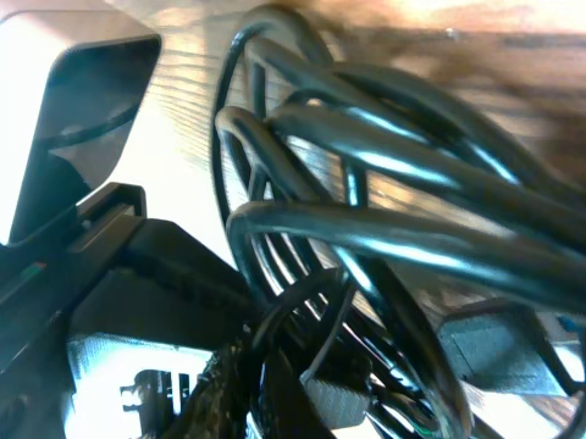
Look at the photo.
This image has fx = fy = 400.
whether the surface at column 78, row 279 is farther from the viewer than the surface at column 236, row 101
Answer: No.
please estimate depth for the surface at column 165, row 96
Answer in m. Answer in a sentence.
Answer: The camera is 0.208 m from the surface at column 165, row 96.
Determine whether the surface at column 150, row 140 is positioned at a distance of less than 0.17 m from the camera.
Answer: No.
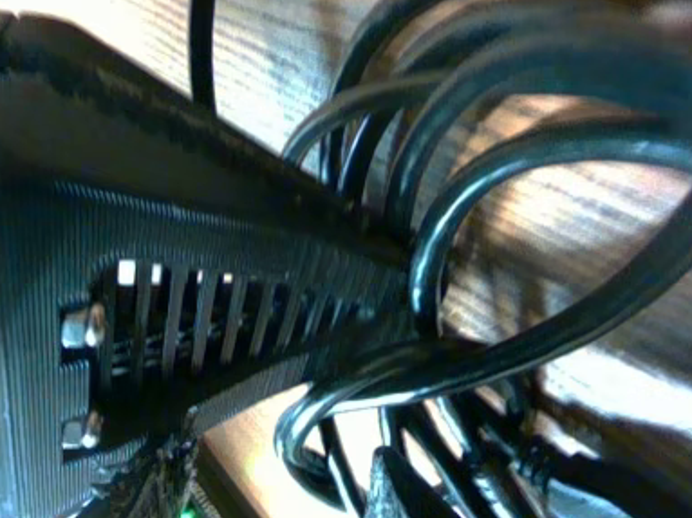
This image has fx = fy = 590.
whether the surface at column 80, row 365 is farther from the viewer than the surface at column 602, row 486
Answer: No.
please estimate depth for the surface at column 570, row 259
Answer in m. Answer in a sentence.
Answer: The camera is 0.092 m from the surface at column 570, row 259.
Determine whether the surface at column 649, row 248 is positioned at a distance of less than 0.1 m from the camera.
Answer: Yes.
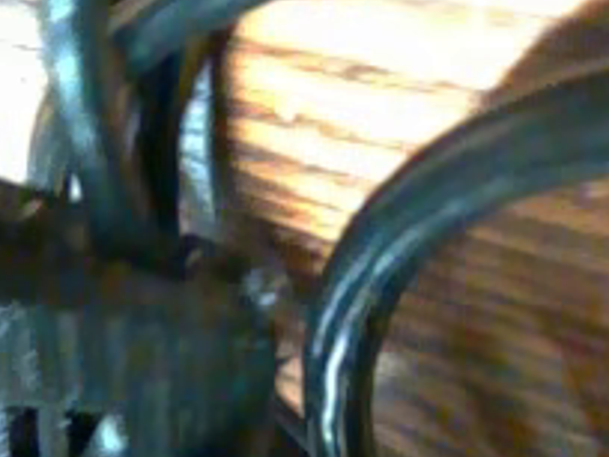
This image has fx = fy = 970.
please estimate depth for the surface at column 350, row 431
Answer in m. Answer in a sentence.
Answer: The camera is 0.082 m from the surface at column 350, row 431.
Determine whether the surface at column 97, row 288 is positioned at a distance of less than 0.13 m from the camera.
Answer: Yes.
